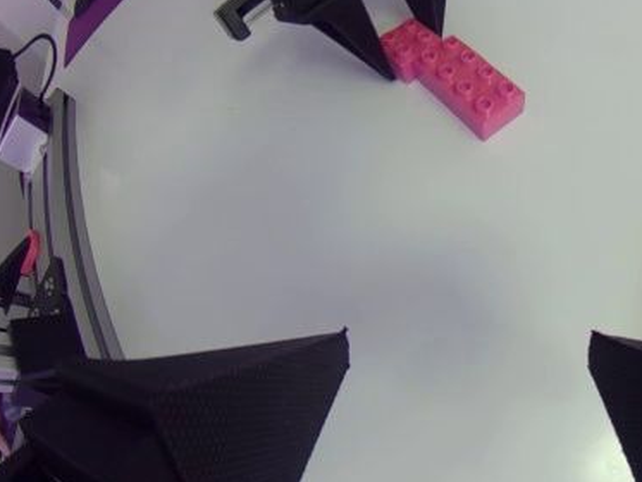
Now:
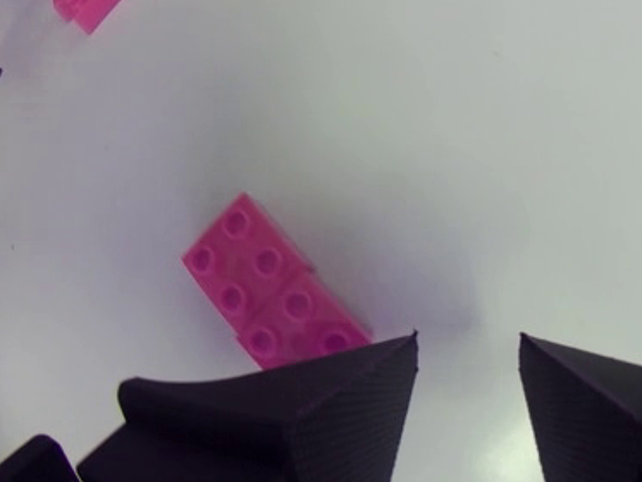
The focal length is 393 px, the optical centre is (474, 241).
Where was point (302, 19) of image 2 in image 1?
out of view
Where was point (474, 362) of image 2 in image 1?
[585, 127]
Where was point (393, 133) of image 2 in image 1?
[525, 27]
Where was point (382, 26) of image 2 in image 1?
out of view
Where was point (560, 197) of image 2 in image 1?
[620, 54]
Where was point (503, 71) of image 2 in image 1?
[578, 2]
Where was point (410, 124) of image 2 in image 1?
[533, 24]
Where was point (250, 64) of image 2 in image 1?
hidden
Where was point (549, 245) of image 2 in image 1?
[619, 74]
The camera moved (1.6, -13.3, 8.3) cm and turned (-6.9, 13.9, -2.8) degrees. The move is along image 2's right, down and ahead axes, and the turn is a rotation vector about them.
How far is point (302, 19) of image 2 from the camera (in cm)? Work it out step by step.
In image 1: out of view, so can't triangulate
Depth by eye: about 13.5 cm
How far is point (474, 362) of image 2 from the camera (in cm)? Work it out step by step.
In image 1: (585, 127)
Lens distortion: too large to triangulate
Depth by eye: about 13.3 cm
